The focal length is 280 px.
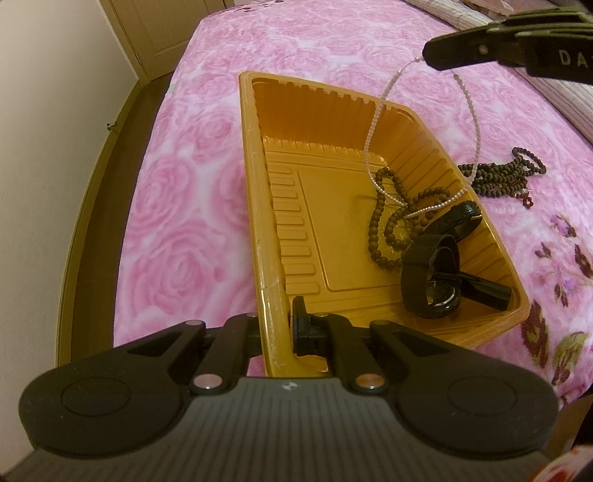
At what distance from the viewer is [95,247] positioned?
1.101 meters

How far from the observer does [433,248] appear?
0.553ft

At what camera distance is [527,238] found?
0.751ft

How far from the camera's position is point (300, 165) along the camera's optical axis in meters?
0.265

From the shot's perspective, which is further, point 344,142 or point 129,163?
point 129,163

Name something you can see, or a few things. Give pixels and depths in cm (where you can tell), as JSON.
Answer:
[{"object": "brown beads", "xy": [386, 230], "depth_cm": 24.0}, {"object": "orange tray", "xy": [259, 207], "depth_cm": 14.0}, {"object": "pale bead necklace", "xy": [374, 122]}]

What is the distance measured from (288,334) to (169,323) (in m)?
0.178

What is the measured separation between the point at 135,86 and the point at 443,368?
2466mm

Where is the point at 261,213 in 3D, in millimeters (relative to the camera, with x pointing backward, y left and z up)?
(-138, 15, 11)

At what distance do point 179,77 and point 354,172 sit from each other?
1.649ft

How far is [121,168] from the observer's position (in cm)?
135.3

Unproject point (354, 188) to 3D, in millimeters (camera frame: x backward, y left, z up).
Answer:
(-266, -62, 46)

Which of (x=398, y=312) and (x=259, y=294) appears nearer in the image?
(x=259, y=294)

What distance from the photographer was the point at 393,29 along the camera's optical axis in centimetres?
57.0

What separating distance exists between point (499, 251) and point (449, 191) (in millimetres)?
79

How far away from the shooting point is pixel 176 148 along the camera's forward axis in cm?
36.6

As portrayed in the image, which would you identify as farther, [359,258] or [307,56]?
[307,56]

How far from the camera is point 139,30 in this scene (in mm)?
1428
